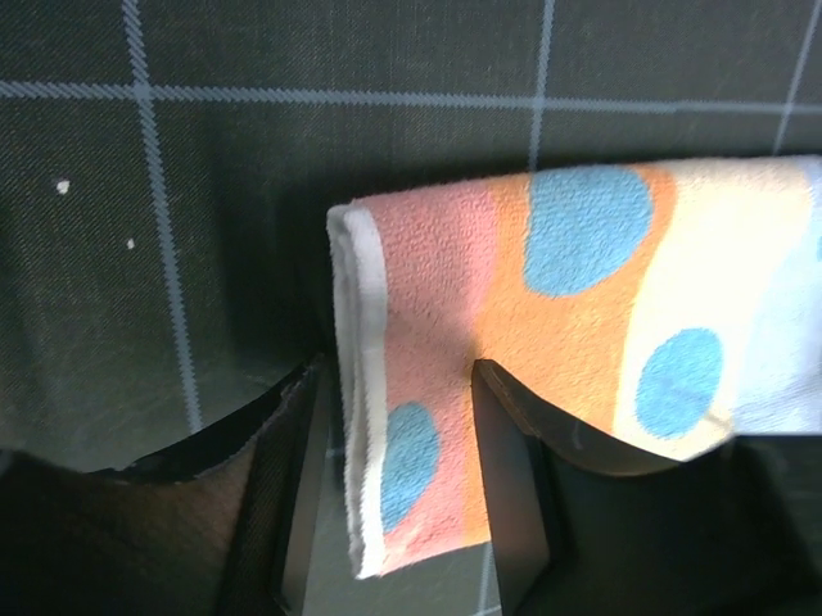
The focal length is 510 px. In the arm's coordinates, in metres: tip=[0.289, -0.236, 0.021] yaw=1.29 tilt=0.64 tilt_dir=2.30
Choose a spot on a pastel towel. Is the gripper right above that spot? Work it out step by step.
Pastel towel: at (646, 294)
Where the gripper would land: (400, 372)
Offset right in the image ≈ 0.081 m
Offset up in the image ≈ 0.017 m
Image right, in the arm's axes = (cos(yaw), sin(yaw)) = (cos(1.29), sin(1.29)) = (0.277, 0.961)
Image up, in the arm's axes = (-sin(yaw), cos(yaw)) = (-0.961, 0.277)
Move = offset right * image right + offset up * image up = 0.081 * (0.277, 0.961) + 0.017 * (-0.961, 0.277) = (0.006, 0.083) m
Target = tip + move = (0.289, -0.236) + (0.006, 0.083) = (0.295, -0.153) m
Distance to move = sqrt(0.006^2 + 0.083^2) = 0.083 m
Lined up (within 0.02 m)? 0.083 >= 0.02, so no
